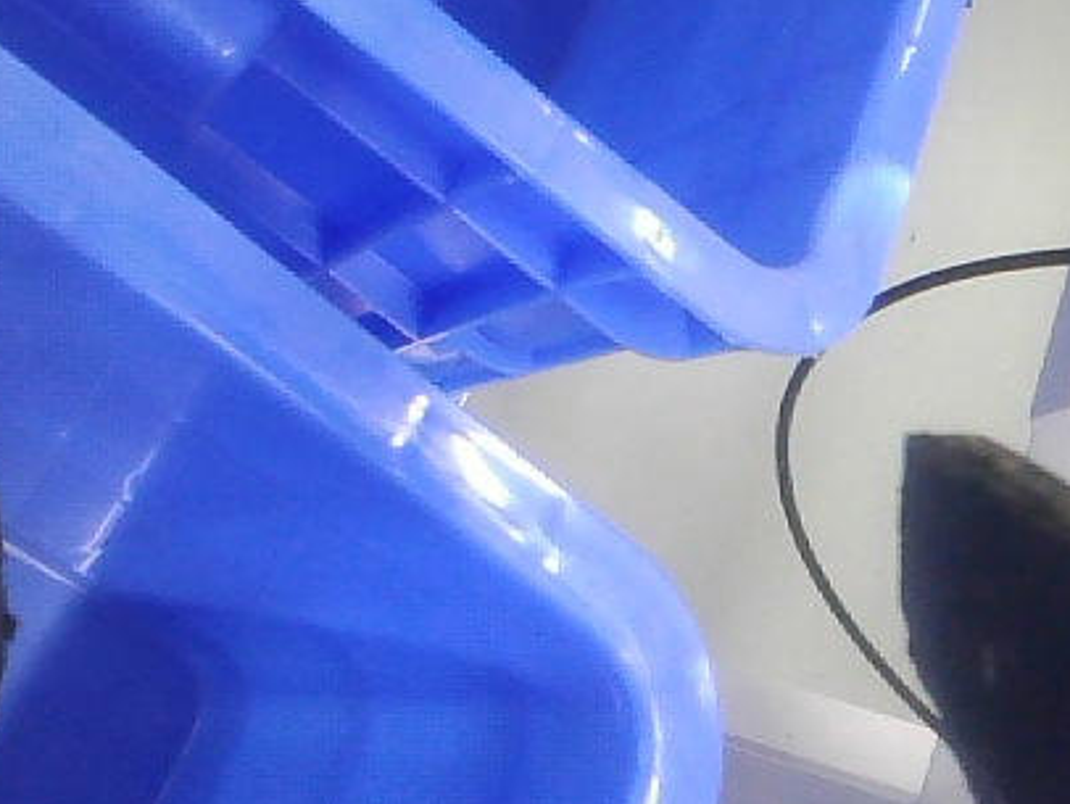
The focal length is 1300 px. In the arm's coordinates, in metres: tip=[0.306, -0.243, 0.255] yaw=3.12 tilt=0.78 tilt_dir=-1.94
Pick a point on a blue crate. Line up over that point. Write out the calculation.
Blue crate: at (336, 670)
Going straight down, the gripper lands at: (115, 673)
Offset right in the picture ≈ 0.033 m
Offset up in the picture ≈ 0.000 m
Picture right, in the arm's axes = (cos(yaw), sin(yaw)) = (cos(3.12), sin(3.12)) = (-1.000, 0.022)
Picture up, in the arm's axes = (-sin(yaw), cos(yaw)) = (-0.022, -1.000)
Move = offset right × picture right + offset up × picture up = 0.033 × (-1.000, 0.022) + 0.000 × (-0.022, -1.000) = (-0.033, 0.001) m
Goal = tip + move = (0.306, -0.243) + (-0.033, 0.001) = (0.273, -0.242) m
Distance to move = √((-0.033)² + 0.001²) = 0.033 m
Lined up before moving (within 0.02 m)? 0.033 ≥ 0.02, so no
